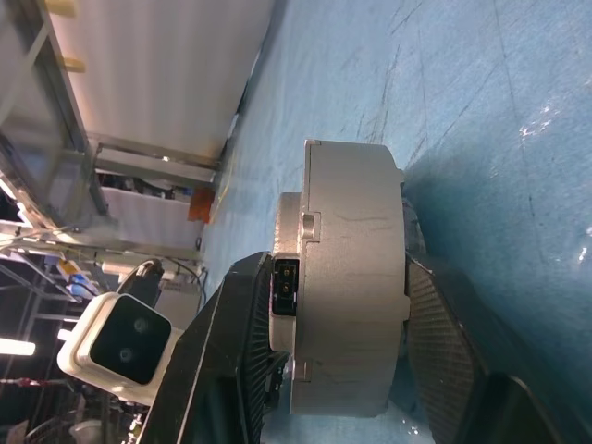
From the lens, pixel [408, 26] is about 17.5 cm away.
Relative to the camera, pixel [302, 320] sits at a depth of 8.8 cm.
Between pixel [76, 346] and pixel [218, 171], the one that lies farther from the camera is pixel [218, 171].
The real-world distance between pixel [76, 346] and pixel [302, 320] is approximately 16.1 cm.
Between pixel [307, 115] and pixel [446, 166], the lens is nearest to pixel [446, 166].
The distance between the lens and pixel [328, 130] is 25.3 cm.
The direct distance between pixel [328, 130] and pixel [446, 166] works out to 13.8 cm.
